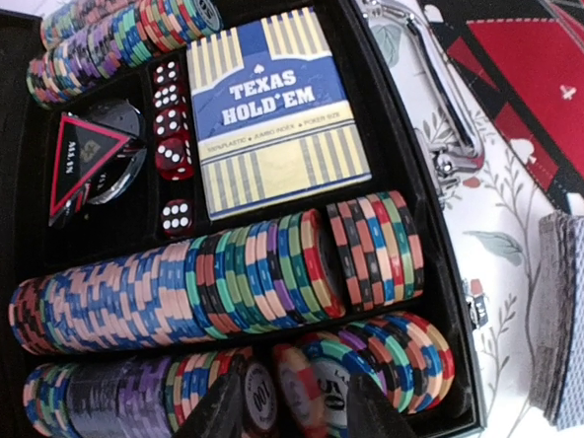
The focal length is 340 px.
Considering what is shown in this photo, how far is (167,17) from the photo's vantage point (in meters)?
0.139

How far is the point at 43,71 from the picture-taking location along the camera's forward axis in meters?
0.145

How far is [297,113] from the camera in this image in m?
0.130

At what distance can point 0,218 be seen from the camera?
132 mm

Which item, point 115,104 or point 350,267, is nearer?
point 350,267

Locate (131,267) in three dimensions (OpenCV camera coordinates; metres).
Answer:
(-0.058, 0.018, 0.112)

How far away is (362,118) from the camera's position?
0.421 feet

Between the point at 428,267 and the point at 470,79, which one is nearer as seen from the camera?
the point at 428,267

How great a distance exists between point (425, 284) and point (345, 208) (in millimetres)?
37

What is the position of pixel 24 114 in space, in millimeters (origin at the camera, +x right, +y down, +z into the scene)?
(-155, -60, 145)

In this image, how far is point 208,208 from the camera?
13.0cm

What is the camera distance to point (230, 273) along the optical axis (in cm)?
10.3

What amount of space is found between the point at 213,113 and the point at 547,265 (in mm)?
156

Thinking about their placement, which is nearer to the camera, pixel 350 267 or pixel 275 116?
pixel 350 267

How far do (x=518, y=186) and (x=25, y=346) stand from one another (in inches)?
9.67

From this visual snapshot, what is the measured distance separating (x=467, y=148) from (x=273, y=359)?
0.124 m

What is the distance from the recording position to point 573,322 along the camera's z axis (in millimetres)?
91

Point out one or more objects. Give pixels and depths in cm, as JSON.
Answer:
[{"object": "open black case", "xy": [454, 272], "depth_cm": 10.3}, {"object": "card box", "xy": [272, 109], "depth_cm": 13.2}]
